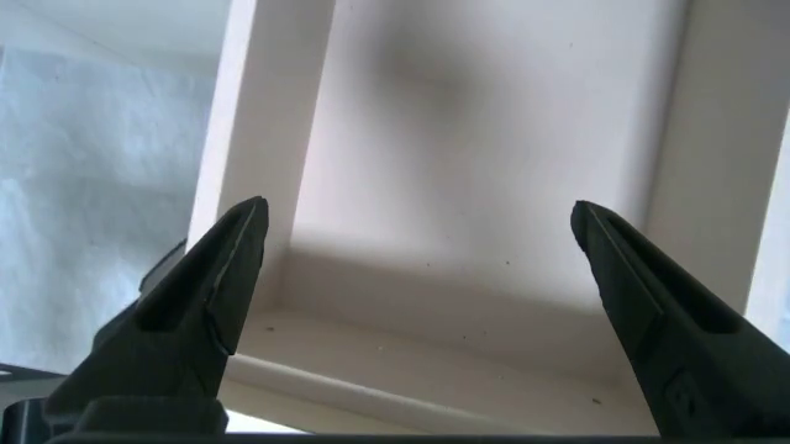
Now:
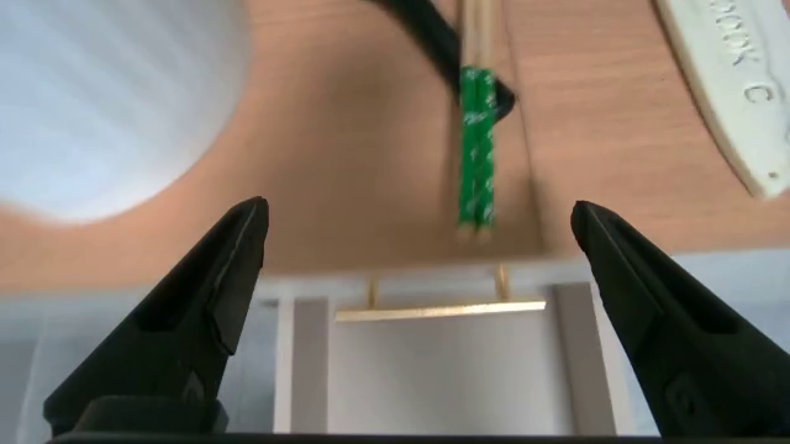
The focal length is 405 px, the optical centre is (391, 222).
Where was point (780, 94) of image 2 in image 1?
out of view
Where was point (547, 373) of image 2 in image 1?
[607, 154]
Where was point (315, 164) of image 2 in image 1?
out of view
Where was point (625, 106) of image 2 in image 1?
out of view
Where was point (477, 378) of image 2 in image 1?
[506, 142]
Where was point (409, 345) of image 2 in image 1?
[423, 83]
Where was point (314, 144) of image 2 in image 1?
out of view
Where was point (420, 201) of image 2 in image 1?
out of view
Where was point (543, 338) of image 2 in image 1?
[618, 106]
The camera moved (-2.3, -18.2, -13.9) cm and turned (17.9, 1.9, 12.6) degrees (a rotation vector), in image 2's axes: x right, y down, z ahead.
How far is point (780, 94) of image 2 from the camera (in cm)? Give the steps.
Match in image 1: out of view, so can't triangulate
Depth ≈ 18.1 cm
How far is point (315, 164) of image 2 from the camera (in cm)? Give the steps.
Match in image 1: out of view, so can't triangulate
Depth ≈ 20.6 cm
